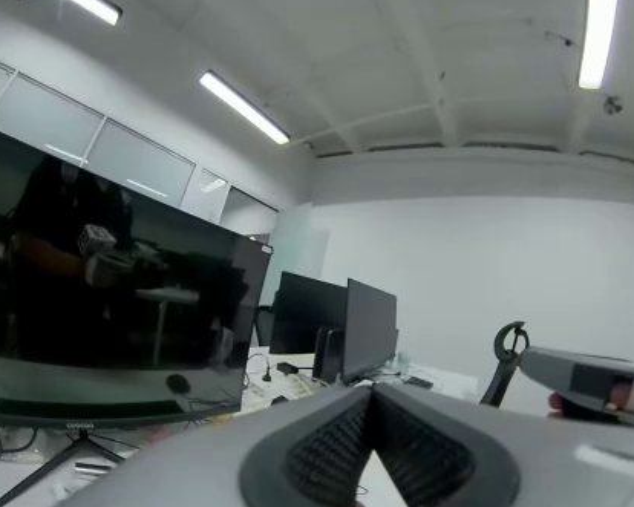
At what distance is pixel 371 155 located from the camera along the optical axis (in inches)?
128.34

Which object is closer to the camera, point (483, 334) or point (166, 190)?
point (483, 334)

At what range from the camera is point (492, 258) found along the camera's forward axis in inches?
72.70

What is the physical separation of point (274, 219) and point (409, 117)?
2439 mm

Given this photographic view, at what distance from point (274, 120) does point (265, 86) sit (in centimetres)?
52.2

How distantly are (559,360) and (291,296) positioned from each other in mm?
993

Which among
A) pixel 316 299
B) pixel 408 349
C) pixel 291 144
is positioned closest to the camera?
pixel 316 299

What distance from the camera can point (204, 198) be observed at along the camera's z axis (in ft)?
9.13

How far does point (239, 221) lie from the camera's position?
10.702 ft

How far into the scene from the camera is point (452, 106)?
6.835 feet

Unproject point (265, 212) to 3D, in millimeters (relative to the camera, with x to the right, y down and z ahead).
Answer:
(-788, -633, 3561)

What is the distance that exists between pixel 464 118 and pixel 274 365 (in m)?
3.17

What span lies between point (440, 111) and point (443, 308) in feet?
7.03

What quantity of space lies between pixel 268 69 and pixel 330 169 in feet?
5.79

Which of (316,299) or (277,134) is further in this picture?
(277,134)

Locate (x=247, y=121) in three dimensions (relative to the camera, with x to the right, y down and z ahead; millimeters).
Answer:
(-1014, -1830, 3049)

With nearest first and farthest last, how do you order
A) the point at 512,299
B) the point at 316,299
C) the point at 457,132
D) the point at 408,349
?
the point at 316,299 < the point at 512,299 < the point at 408,349 < the point at 457,132

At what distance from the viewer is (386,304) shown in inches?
43.80

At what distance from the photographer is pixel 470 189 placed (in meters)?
2.21

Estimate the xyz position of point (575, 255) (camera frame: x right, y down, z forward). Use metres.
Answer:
(2.363, -0.047, 1.330)

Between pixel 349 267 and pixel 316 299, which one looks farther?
pixel 349 267

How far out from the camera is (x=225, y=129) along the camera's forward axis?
9.365ft

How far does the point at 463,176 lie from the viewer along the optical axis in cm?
231.4
